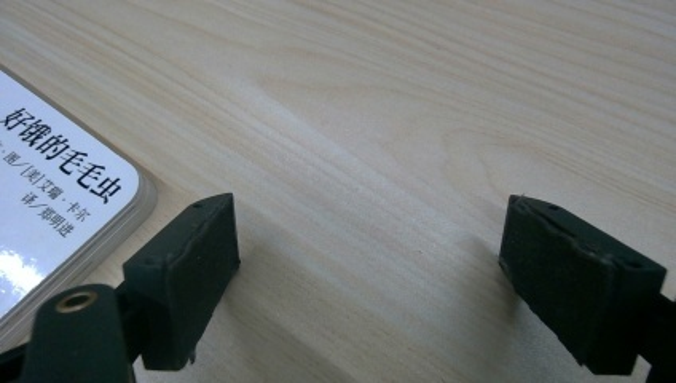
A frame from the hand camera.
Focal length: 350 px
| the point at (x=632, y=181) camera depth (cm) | 11.5 |
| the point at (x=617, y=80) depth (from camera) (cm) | 13.7 |
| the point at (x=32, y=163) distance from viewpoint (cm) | 11.5 |
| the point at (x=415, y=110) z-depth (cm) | 13.0 |
